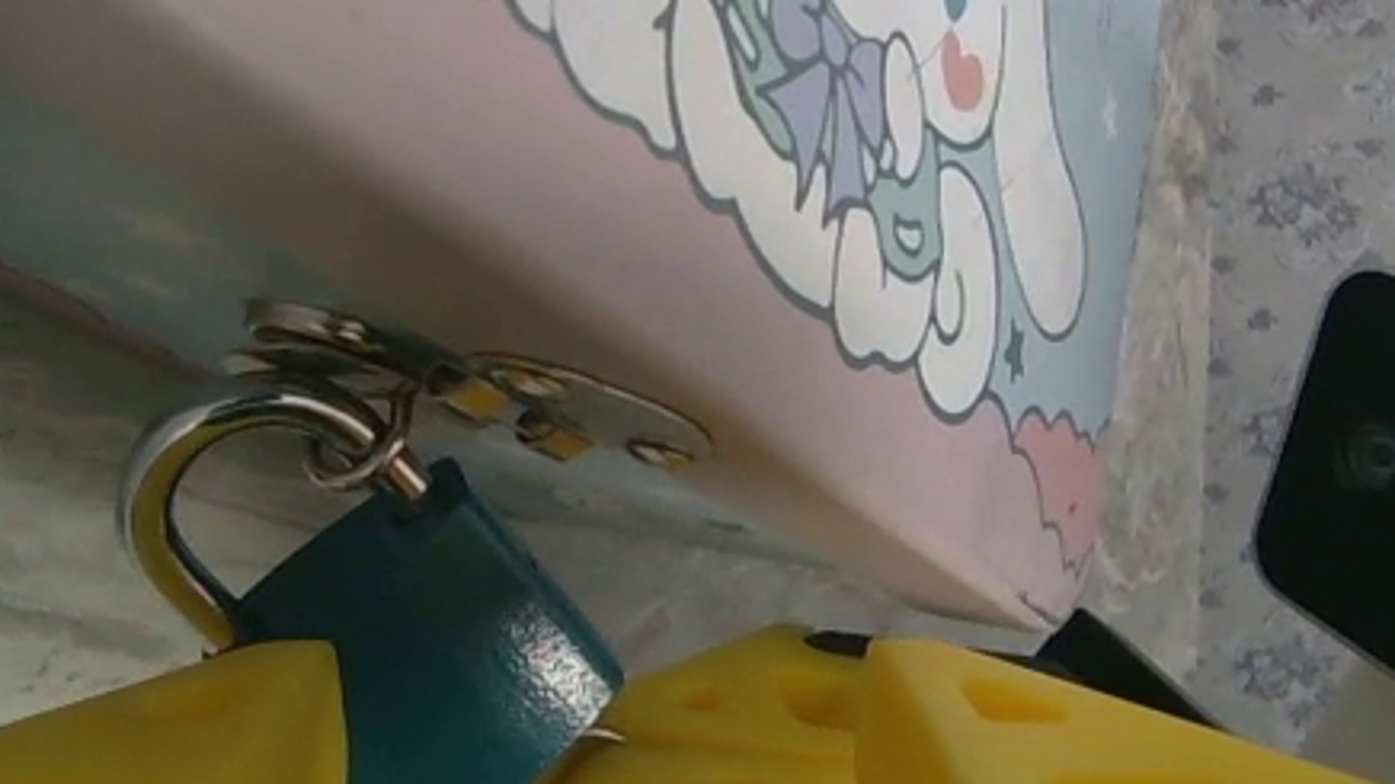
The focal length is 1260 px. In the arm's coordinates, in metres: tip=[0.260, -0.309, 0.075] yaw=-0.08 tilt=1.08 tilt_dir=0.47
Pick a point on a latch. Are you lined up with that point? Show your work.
Latch: at (507, 401)
Going straight down, the gripper lands at: (82, 590)
Error right in the image ≈ -0.004 m
Error up in the image ≈ 0.022 m
Image right, in the arm's axes = (cos(yaw), sin(yaw)) = (cos(-0.08), sin(-0.08)) = (0.997, -0.080)
Image up, in the arm's axes = (-sin(yaw), cos(yaw)) = (0.080, 0.997)
Move = error right × image right + error up × image up = -0.004 × (0.997, -0.080) + 0.022 × (0.080, 0.997) = (-0.002, 0.022) m
New position = tip + move = (0.260, -0.309) + (-0.002, 0.022) = (0.258, -0.287) m
Distance to move = √((-0.002)² + 0.022²) = 0.022 m
Lined up (within 0.02 m)? 0.022 ≥ 0.02, so no
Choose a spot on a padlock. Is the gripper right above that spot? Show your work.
Padlock: at (430, 648)
Going straight down, the gripper lands at: (82, 590)
Error right in the image ≈ -0.009 m (measured in the arm's xy plane; from this camera angle, the point appears right of the landing spot)
Error up in the image ≈ 0.004 m
Image right, in the arm's axes = (cos(yaw), sin(yaw)) = (cos(-0.08), sin(-0.08)) = (0.997, -0.080)
Image up, in the arm's axes = (-sin(yaw), cos(yaw)) = (0.080, 0.997)
Move = error right × image right + error up × image up = -0.009 × (0.997, -0.080) + 0.004 × (0.080, 0.997) = (-0.009, 0.005) m
New position = tip + move = (0.260, -0.309) + (-0.009, 0.005) = (0.251, -0.304) m
Distance to move = √((-0.009)² + 0.005²) = 0.010 m
Lined up (within 0.02 m)? 0.010 < 0.02, so yes
